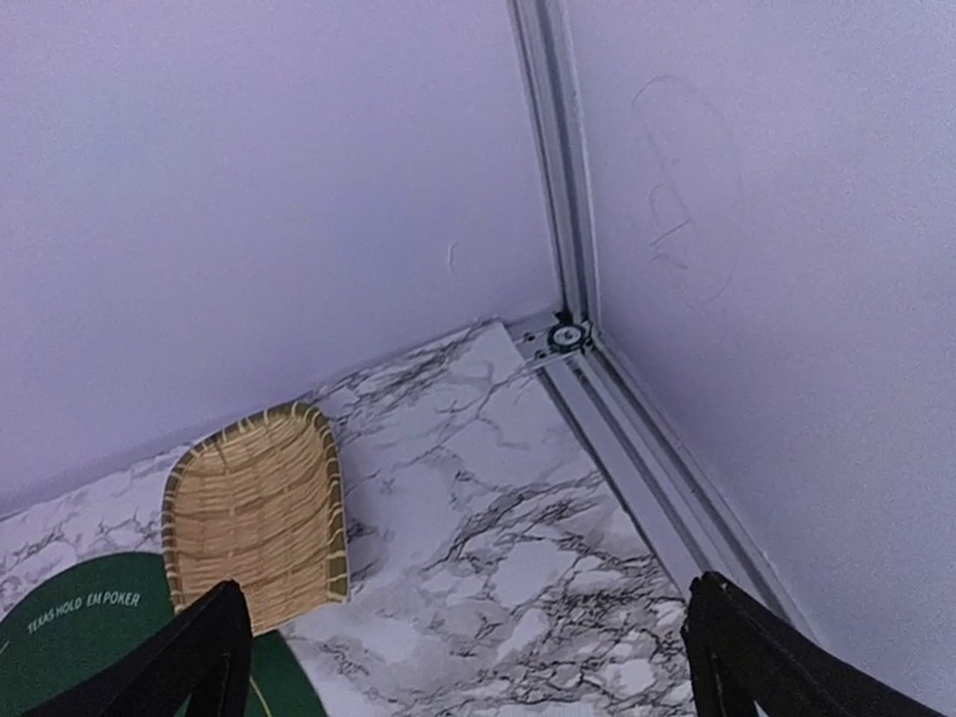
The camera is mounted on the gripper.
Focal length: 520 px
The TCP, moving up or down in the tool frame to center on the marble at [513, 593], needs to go 18 cm down.
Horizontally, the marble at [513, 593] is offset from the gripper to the right.
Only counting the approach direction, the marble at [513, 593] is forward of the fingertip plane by 14 cm.
